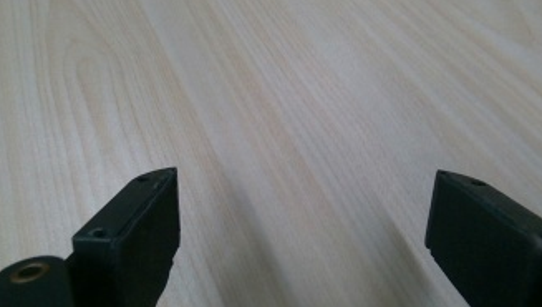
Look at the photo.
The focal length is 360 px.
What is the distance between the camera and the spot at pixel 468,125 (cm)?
13.3cm
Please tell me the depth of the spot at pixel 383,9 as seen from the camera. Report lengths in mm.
160mm
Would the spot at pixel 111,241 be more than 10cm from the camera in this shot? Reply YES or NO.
NO
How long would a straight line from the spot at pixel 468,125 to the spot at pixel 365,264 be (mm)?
65mm
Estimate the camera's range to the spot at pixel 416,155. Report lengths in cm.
12.9cm
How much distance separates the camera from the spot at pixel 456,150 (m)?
0.129m
